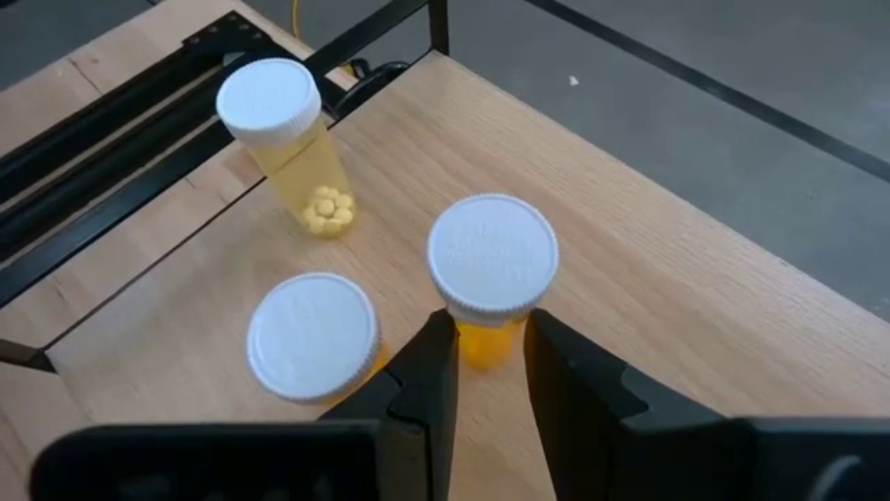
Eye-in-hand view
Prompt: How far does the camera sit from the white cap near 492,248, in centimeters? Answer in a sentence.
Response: The estimated depth of the white cap near 492,248 from the camera is 8.6 centimeters.

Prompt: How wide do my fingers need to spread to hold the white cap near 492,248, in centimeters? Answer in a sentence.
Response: The width across the white cap near 492,248 works out to 2.5 centimeters.

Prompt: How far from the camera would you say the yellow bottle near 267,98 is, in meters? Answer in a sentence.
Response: The estimated depth of the yellow bottle near 267,98 from the camera is 0.120 meters.

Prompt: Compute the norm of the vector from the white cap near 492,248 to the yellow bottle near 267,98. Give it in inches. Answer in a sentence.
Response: The straight-line distance between the white cap near 492,248 and the yellow bottle near 267,98 is 3.0 inches.

